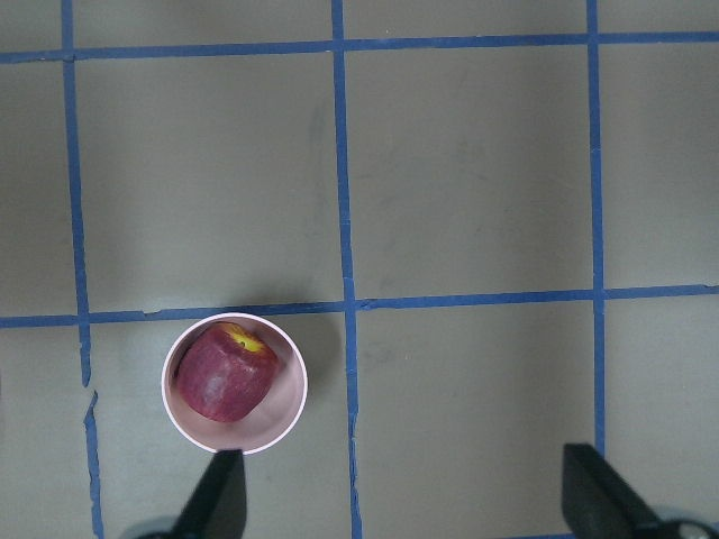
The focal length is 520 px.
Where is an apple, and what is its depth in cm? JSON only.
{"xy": [228, 370], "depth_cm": 43.8}
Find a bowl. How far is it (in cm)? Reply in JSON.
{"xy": [267, 423], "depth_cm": 47.5}
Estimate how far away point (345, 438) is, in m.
0.49
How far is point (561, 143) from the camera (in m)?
0.48
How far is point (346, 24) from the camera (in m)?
0.47
